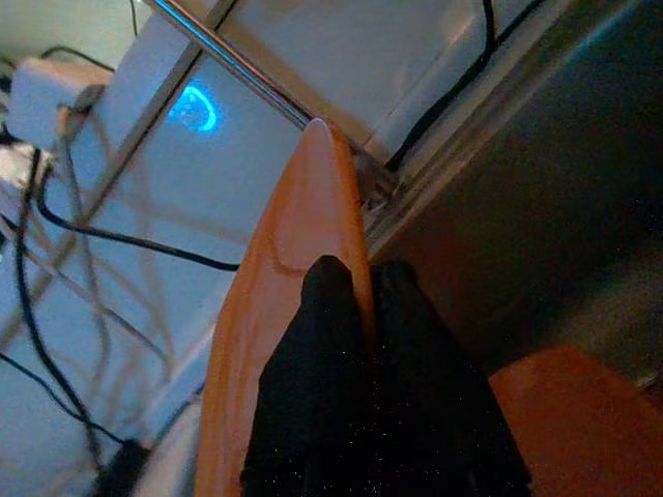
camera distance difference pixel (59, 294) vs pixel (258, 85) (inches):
3.8
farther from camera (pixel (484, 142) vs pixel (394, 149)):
pixel (394, 149)
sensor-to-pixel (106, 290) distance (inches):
15.8
